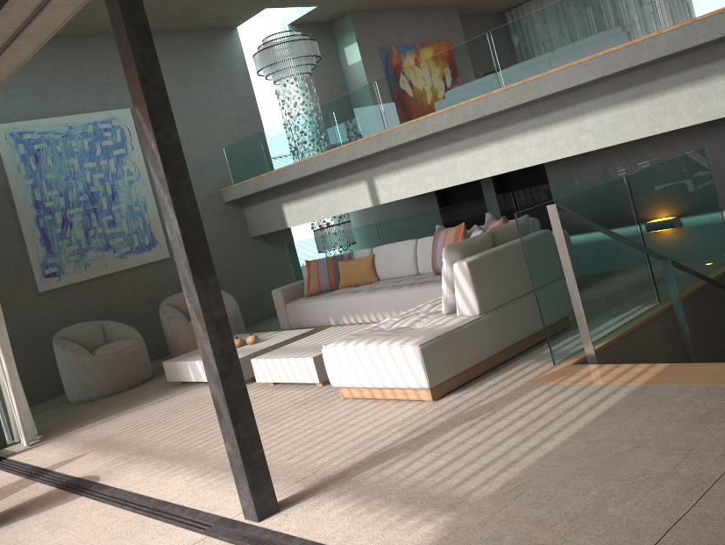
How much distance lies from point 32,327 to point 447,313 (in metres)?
5.95

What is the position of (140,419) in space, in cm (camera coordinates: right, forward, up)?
(-187, 673, -123)

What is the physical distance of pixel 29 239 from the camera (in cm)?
930

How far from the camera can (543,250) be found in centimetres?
492

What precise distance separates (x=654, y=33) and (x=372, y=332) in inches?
124

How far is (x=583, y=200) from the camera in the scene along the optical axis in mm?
5256

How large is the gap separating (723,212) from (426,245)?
303cm

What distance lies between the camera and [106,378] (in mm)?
8293

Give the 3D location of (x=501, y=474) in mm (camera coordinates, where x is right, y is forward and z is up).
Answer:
(605, 3426, -869)

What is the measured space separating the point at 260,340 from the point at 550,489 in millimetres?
4743

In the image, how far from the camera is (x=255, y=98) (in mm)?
11529

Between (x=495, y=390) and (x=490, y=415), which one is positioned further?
(x=495, y=390)

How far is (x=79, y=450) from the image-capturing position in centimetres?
618

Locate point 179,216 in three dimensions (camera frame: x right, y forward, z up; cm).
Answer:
(-83, 355, 26)

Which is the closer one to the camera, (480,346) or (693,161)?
(480,346)

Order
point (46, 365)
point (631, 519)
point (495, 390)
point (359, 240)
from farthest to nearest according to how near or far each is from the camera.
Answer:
point (359, 240) → point (46, 365) → point (495, 390) → point (631, 519)

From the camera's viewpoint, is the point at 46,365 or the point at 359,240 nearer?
the point at 46,365

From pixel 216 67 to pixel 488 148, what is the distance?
519 cm

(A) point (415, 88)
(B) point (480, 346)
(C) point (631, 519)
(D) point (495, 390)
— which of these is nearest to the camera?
(C) point (631, 519)

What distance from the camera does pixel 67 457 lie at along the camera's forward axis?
6.05m

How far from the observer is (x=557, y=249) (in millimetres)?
5009

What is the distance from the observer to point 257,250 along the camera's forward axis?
11307 mm

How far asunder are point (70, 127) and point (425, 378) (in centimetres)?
687
